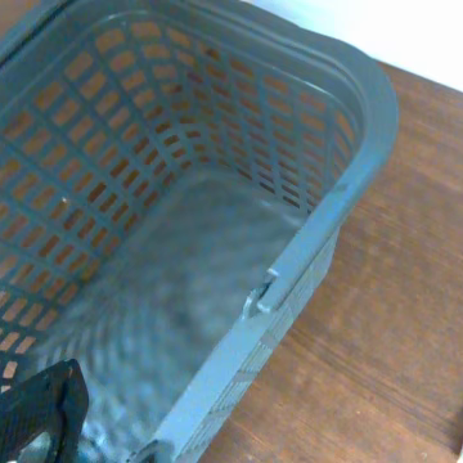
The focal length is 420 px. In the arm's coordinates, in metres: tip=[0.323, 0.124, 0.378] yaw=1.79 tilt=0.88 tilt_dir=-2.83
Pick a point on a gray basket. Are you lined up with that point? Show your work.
Gray basket: pixel (129, 184)
Going straight down, the gripper lands at: (333, 410)
Gap right in the picture ≈ -0.225 m
Gap up in the picture ≈ 0.238 m
Picture right, in the arm's axes = (cos(yaw), sin(yaw)) = (cos(1.79), sin(1.79)) = (-0.217, 0.976)
Picture up, in the arm's axes = (-sin(yaw), cos(yaw)) = (-0.976, -0.217)
Move = gap right × picture right + gap up × picture up = -0.225 × (-0.217, 0.976) + 0.238 × (-0.976, -0.217) = (-0.183, -0.271) m
New position = tip + move = (0.323, 0.124) + (-0.183, -0.271) = (0.140, -0.147) m
Distance to move = √((-0.183)² + (-0.271)²) = 0.327 m
Lined up (within 0.02 m)? 0.327 ≥ 0.02, so no
